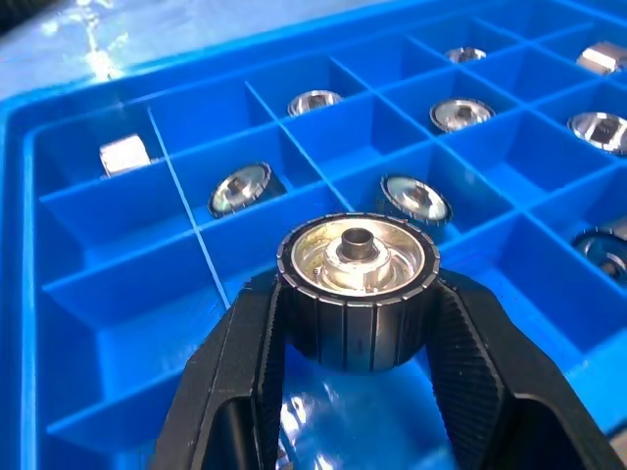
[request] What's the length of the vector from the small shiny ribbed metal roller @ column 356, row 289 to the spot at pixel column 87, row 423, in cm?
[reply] 7.7 centimeters.
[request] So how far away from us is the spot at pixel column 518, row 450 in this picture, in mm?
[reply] 61 millimeters.
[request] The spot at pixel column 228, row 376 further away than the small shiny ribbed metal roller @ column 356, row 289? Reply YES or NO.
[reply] NO.
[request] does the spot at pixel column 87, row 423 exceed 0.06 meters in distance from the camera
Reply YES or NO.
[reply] YES.
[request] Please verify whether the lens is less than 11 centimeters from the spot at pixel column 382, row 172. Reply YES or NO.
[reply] NO.
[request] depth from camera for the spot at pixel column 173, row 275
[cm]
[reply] 14.7 centimeters.
